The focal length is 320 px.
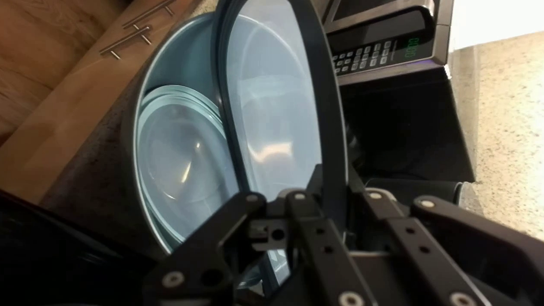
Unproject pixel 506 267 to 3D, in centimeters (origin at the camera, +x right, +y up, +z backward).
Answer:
(7.2, -3.5, -9.6)

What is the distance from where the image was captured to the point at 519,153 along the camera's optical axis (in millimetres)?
671

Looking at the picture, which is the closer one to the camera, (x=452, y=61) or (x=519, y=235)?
(x=519, y=235)

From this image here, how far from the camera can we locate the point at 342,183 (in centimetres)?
14.1

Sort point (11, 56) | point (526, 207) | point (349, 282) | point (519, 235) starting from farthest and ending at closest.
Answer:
point (11, 56), point (526, 207), point (519, 235), point (349, 282)

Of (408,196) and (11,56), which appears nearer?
(408,196)

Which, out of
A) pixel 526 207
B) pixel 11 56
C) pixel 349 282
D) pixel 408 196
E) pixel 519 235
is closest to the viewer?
pixel 349 282

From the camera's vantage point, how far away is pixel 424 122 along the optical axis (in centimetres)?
55.2

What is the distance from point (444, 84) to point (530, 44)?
54.9 centimetres

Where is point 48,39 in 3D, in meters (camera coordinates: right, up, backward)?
(-0.614, 0.311, -0.876)

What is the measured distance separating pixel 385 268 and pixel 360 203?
0.040m

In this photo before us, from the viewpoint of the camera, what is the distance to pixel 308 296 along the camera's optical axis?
0.080 m

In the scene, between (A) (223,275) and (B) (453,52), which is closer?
(A) (223,275)

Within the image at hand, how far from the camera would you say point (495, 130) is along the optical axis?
727mm

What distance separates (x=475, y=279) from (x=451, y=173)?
0.648 m

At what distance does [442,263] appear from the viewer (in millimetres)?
81

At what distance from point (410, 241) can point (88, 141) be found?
13.69 inches

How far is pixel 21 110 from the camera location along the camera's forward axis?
2.653 ft

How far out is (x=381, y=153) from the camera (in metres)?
0.701

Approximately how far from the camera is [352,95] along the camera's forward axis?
1.772ft

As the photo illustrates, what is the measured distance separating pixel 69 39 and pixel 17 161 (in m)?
0.558

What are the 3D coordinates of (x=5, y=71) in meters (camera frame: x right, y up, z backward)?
(-0.660, 0.202, -0.791)

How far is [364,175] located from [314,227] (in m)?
0.726
